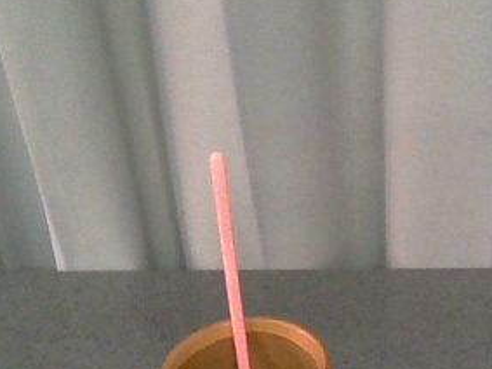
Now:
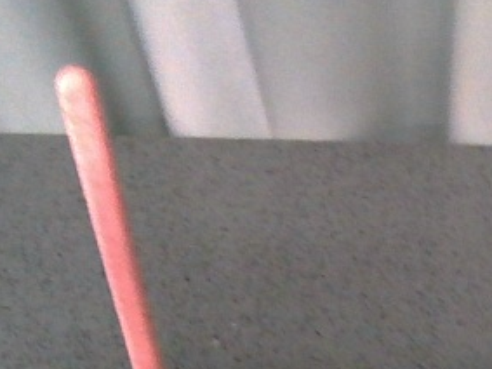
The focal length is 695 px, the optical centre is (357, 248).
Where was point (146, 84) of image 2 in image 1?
[175, 238]
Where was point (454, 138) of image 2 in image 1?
[390, 264]
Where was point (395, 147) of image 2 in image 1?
[350, 271]
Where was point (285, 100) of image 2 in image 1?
[276, 240]
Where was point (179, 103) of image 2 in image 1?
[202, 246]
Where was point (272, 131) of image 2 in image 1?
[265, 264]
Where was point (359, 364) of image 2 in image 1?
out of view
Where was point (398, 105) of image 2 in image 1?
[352, 247]
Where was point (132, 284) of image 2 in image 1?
[234, 250]
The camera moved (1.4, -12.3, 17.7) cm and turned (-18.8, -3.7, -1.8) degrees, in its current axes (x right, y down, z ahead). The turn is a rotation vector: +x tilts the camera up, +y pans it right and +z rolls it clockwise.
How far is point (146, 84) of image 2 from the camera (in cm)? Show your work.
In image 1: (175, 238)
Lens distortion: small
With the camera's turn undone = (175, 238) rotated by (18.8, 3.7, 1.8) degrees = (217, -3)
Disparity in y = -3 - 84 = -87 px
Pixels from centre = -3 - 248 = -251 px
Depth = (focal length * move down - pixels from centre * move ahead) / disparity = (695 * (-12.3) - (-251) * 17.7) / (-87) = (-8548.5 - (-4442.7)) / (-87) = -4105.8 / (-87) = 47.2 cm
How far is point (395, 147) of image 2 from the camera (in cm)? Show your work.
In image 1: (350, 271)
Lens distortion: small
With the camera's turn undone = (350, 271) rotated by (18.8, 3.7, 1.8) degrees = (399, 37)
Disparity in y = 37 - 147 = -110 px
Pixels from centre = 37 - 248 = -211 px
Depth = (focal length * move down - pixels from centre * move ahead) / disparity = (695 * (-12.3) - (-211) * 17.7) / (-110) = (-8548.5 - (-3734.7)) / (-110) = -4813.8 / (-110) = 43.8 cm
